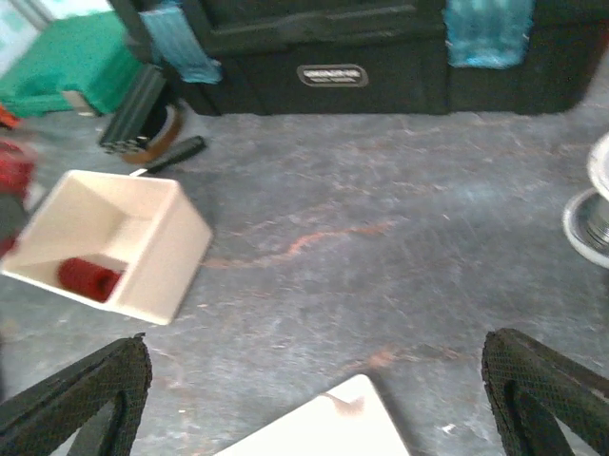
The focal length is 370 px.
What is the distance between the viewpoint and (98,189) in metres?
0.35

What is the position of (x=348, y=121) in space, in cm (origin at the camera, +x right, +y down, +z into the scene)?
(4.6, -10.3, 36.0)

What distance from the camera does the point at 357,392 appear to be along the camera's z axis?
222 millimetres

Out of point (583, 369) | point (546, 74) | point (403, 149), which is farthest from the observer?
point (403, 149)

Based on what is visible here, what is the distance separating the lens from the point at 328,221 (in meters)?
0.31

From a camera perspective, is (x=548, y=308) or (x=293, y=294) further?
(x=293, y=294)

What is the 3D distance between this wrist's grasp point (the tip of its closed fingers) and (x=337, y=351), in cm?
16.8

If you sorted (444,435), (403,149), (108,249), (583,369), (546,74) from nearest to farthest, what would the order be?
1. (583,369)
2. (444,435)
3. (546,74)
4. (403,149)
5. (108,249)

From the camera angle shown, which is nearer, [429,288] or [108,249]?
[429,288]

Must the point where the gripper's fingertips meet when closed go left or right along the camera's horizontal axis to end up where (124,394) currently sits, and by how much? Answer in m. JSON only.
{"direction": "left", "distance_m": 0.043}

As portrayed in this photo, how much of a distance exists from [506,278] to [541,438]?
0.18 metres

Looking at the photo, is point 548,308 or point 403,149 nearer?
point 548,308

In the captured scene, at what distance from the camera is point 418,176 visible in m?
0.30

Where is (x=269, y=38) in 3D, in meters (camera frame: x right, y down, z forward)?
(-0.025, -0.148, 0.289)

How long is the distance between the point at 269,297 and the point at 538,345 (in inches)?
9.00

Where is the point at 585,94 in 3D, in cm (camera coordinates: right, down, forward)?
(22.3, -10.4, 28.7)

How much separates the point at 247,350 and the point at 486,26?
27.0 centimetres

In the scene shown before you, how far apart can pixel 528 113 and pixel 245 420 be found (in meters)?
0.32

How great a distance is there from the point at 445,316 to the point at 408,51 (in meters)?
0.19

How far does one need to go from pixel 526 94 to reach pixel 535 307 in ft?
0.52

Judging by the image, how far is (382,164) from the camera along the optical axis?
32.1 centimetres

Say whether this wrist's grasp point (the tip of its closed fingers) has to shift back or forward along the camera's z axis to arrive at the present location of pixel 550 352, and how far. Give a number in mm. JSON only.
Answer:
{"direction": "back", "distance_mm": 21}

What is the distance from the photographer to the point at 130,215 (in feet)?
1.25

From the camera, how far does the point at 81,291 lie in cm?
31.9

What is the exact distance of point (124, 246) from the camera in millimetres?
372

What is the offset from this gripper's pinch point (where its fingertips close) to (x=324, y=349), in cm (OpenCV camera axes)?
(1.5, 5.3, 16.2)

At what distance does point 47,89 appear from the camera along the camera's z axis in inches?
21.53
